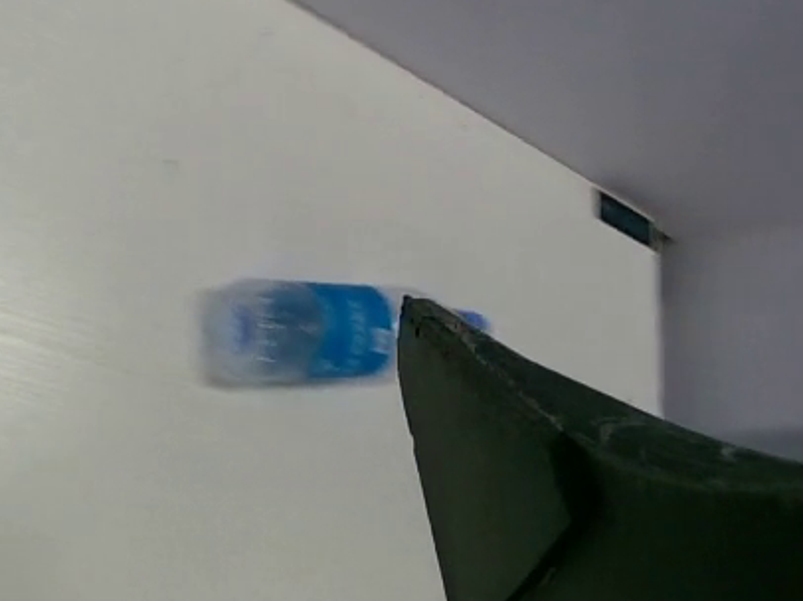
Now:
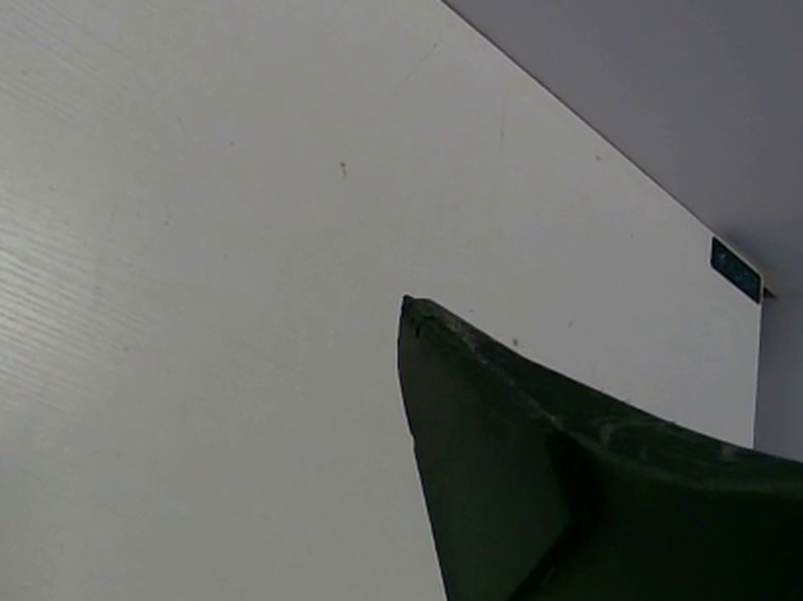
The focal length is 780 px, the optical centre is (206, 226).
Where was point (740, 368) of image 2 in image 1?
[641, 317]
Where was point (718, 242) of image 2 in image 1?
[603, 193]
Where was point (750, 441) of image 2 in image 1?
[659, 388]
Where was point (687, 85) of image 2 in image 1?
[526, 44]
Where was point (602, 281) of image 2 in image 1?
[478, 248]
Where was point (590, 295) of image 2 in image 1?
[466, 263]
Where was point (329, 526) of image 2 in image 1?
[190, 527]
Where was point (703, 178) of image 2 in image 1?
[571, 134]
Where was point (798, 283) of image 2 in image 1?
[692, 226]
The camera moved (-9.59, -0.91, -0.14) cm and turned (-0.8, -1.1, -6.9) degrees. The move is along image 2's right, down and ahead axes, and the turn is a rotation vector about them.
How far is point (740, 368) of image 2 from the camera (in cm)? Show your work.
Same point in image 1: (641, 317)
Lens distortion: too large to triangulate
Estimated depth: about 77.5 cm
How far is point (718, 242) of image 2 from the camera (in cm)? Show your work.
Same point in image 1: (603, 193)
Lens distortion: small
Without the rotation = (603, 193) rotated by (0.8, 1.1, 6.9) degrees = (624, 231)
Parallax in x = 624 - 718 = -94 px
Pixels from centre = 624 - 206 = 418 px
Depth = (focal length * move right - pixels from centre * move ahead) / parallax = (780 * (-9.59) - 418 * (-0.14)) / (-94) = (-7480.2 - (-58.52)) / (-94) = -7421.68 / (-94) = 79.0 cm
